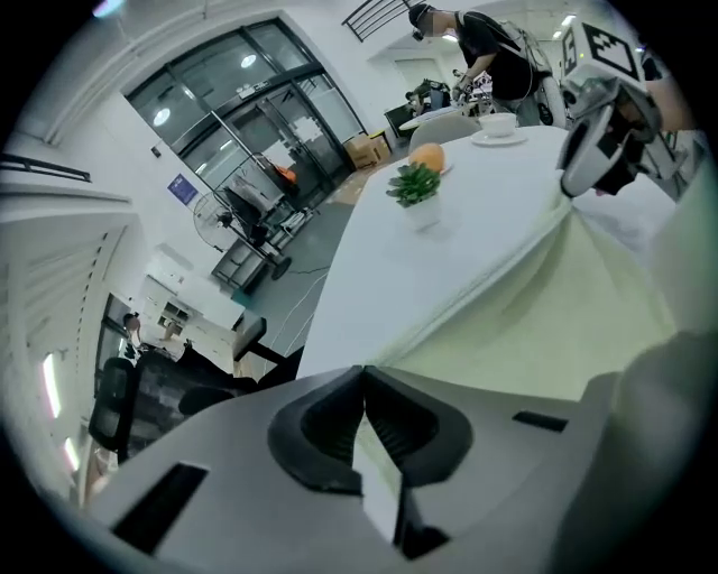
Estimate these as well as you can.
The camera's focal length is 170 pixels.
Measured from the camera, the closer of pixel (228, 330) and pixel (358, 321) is pixel (358, 321).
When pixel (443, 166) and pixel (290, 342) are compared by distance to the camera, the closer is pixel (443, 166).
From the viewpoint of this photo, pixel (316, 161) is 2.85 m away.
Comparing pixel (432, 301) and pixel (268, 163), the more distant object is pixel (268, 163).
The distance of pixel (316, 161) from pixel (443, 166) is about 3.53 m.
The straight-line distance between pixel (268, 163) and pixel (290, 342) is 2.97 m.
